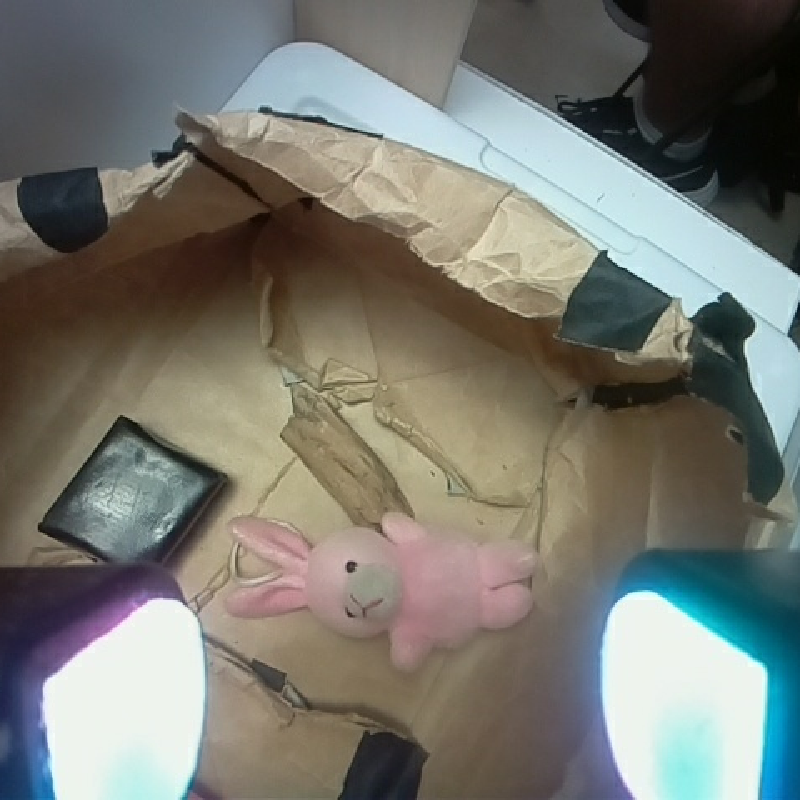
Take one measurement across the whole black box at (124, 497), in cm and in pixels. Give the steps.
Physical size ≈ 4.4 cm
Edges: (81, 465), (184, 541)
Size in the image = √((184 - 81)² + (541 - 465)²) = 128 px
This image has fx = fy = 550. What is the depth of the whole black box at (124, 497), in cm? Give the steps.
Distance from the camera = focal length · physical size / size in the image = 550 · 4.4 / 128 = 18.9 cm
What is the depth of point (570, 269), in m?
0.131
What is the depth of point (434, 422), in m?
0.225
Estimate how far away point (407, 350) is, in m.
0.228
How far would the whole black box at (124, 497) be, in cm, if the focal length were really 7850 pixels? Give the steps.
Distance from the camera = focal length · physical size / size in the image = 7850 · 4.4 / 128 = 269.8 cm
